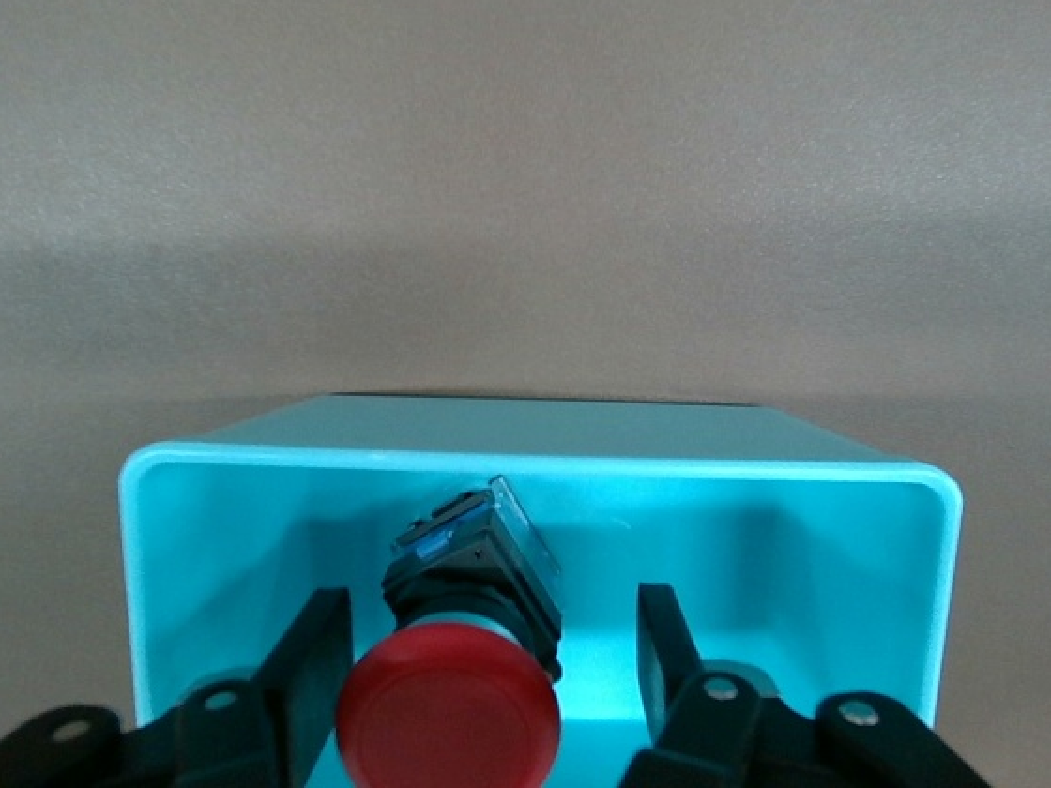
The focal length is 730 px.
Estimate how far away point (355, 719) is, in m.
0.117
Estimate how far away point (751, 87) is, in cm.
18.1
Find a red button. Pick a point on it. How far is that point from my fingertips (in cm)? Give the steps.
Where the fingertips would meet: at (495, 620), depth ≈ 16.4 cm
Red button: at (445, 708), depth ≈ 11.6 cm
Forward = object depth − fingertip depth = 11.6 − 16.4 = -4.8 cm
Right of the fingertips ≈ -0.5 cm
Down from the fingertips ≈ -0.4 cm
Straight-line distance = √(forward² + right² + down²) = √((-4.8)² + (-0.5)² + (-0.4)²) = 4.8 cm
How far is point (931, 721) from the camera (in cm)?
13.0
